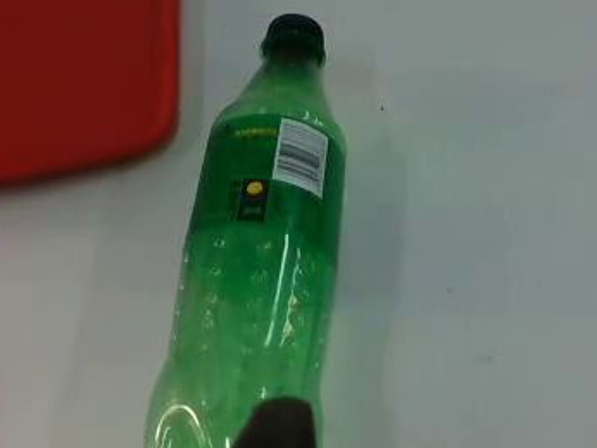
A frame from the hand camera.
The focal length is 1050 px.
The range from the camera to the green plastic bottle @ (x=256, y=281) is 15.6 inches.
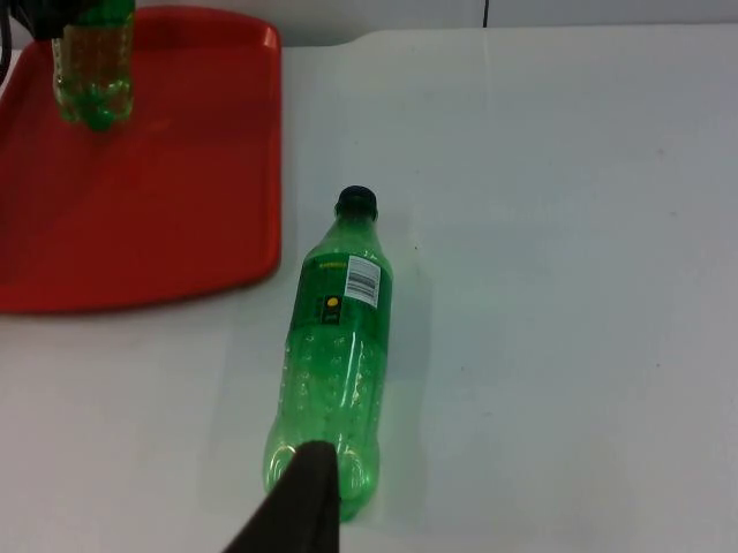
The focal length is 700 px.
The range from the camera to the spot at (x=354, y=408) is 15.2 inches.
